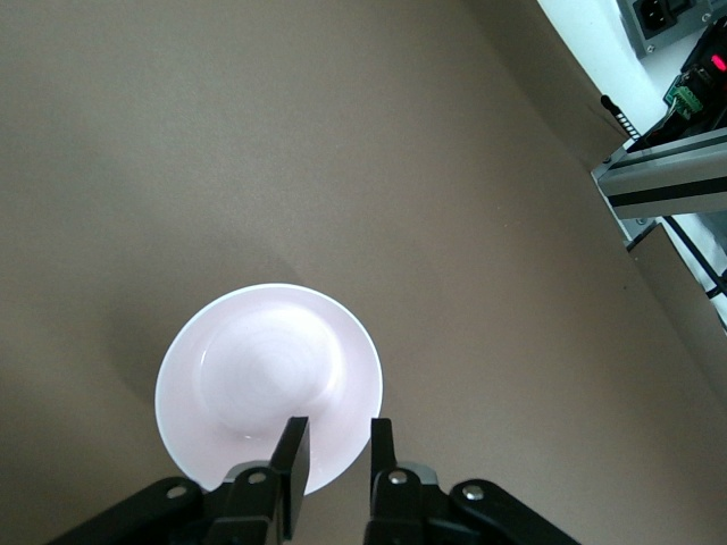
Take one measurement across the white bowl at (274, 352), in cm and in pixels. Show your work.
Actual span ≈ 12.6 cm
Edge pixels: (157, 384), (382, 391)
Span in the image = √((382 − 157)² + (391 − 384)²) = 225 px
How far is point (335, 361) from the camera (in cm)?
28.4
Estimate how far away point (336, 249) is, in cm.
29.6
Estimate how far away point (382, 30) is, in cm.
29.7
